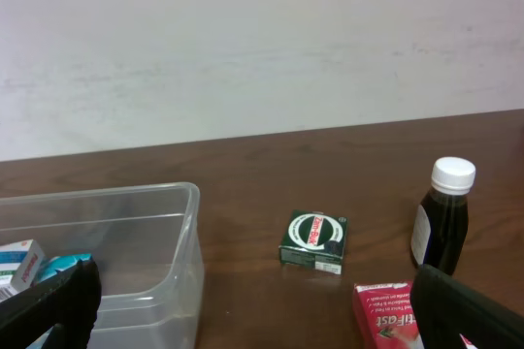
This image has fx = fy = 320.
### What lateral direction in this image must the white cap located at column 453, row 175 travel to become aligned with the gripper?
Left.

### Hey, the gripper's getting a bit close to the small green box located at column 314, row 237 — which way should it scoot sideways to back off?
Left.

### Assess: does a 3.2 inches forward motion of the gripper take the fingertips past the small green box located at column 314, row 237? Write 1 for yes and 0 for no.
0

